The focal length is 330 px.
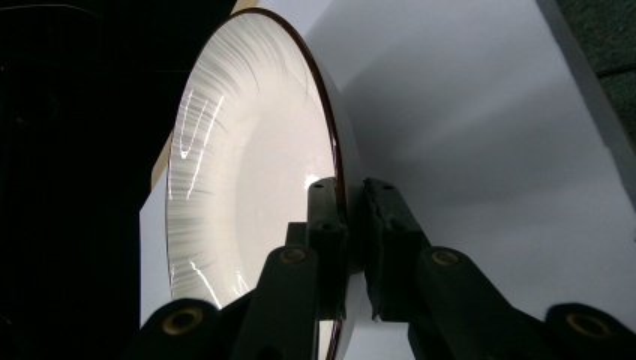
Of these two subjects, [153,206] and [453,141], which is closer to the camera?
[453,141]

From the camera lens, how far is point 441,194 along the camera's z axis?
0.143m

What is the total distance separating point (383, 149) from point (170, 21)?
137.5cm

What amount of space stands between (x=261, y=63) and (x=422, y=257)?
5.19 inches

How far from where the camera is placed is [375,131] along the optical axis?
178 millimetres

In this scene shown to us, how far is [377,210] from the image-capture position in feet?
0.274

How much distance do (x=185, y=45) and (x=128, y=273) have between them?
0.897 metres

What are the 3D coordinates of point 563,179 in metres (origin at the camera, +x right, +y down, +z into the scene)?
(0.081, 0.000, 0.106)

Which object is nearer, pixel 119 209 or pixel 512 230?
pixel 512 230

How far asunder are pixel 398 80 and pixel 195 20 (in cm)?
137.1

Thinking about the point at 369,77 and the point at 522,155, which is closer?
the point at 522,155

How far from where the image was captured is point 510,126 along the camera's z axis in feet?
0.395

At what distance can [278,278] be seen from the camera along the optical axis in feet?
0.208

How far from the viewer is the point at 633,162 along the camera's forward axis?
97 mm

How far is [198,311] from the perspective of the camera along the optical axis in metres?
0.058

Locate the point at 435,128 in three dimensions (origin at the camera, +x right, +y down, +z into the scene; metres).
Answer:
(0.054, -0.023, 0.148)

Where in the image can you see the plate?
(248, 171)

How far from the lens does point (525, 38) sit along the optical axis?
0.380ft
